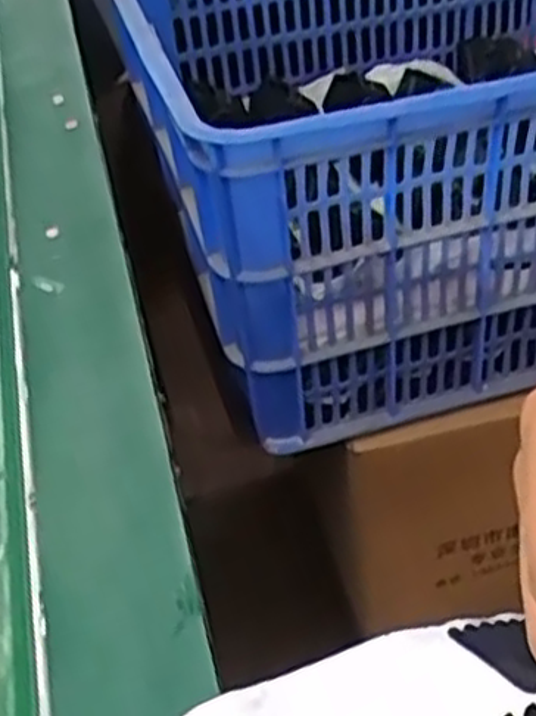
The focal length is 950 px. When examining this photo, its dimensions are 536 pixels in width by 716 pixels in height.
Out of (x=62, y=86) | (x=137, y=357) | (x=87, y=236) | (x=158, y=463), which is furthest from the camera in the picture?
(x=62, y=86)

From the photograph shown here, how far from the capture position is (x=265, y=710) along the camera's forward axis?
270 millimetres

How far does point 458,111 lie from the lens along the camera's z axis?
62.6cm

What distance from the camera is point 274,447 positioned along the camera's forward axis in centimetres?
78.5

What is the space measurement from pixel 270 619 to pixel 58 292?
67.7cm

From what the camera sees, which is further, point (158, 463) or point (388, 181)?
point (388, 181)

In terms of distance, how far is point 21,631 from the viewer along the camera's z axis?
0.33m

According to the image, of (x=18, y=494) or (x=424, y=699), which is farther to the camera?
(x=18, y=494)

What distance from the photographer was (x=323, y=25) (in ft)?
3.10

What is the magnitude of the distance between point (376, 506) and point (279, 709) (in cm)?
58.1

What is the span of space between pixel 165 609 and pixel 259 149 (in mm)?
363

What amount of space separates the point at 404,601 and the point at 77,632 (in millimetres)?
716

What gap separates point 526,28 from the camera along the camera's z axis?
38.68 inches

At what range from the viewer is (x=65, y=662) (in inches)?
12.16

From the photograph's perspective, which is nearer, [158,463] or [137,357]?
[158,463]

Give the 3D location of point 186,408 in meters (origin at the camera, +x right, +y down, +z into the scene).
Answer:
(-0.113, 0.072, 1.347)

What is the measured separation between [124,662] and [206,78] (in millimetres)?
725

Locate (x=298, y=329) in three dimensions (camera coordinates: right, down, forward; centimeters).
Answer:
(2.3, -2.1, 71.8)

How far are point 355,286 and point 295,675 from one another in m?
0.46

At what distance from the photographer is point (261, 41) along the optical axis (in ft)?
3.06

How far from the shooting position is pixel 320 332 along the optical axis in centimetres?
72.9

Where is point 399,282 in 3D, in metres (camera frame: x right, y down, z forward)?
(0.100, -0.058, 0.723)

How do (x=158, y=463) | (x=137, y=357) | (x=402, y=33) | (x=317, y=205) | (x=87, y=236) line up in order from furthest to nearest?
1. (x=402, y=33)
2. (x=317, y=205)
3. (x=87, y=236)
4. (x=137, y=357)
5. (x=158, y=463)
